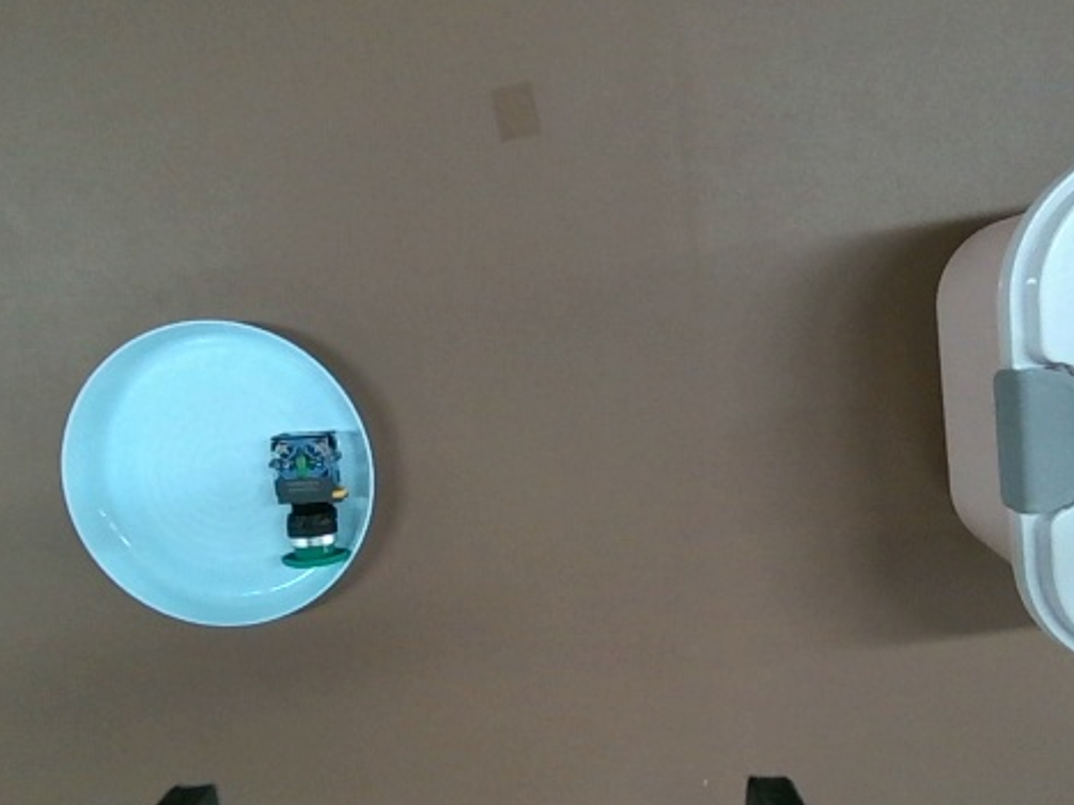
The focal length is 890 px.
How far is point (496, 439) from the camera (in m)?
0.534
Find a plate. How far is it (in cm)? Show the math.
Pixel: (177, 512)
Edge pixels: (63, 473), (372, 473)
Size in the image = 372 − 63 = 309 px
Physical size ≈ 18.4 cm
Depth = focal length × physical size ÷ size in the image = 890 × 18.4 ÷ 309 = 53.0 cm
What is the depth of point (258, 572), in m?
0.550
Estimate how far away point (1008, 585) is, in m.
0.547
